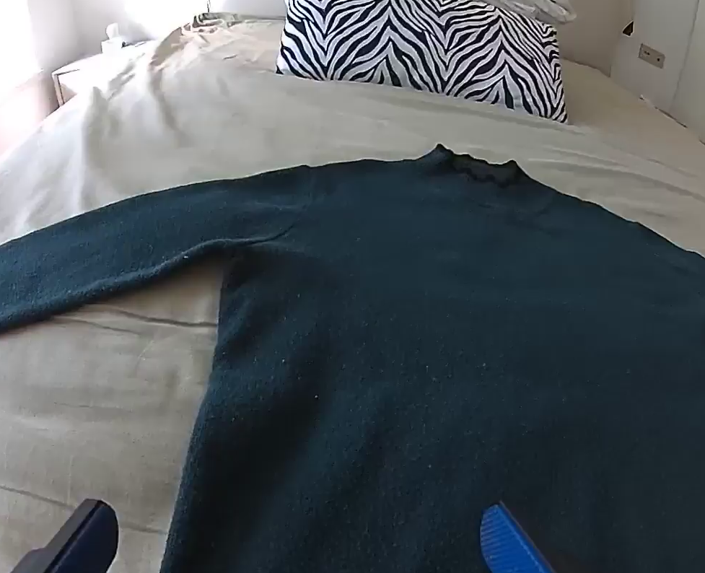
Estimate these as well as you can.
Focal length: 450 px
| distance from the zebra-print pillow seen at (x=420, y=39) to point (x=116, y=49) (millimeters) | 1529 |
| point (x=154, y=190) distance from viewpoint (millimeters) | 382 |
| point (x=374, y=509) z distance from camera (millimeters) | 192 |
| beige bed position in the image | (x=23, y=421) |
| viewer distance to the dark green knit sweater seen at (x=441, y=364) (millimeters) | 266 |
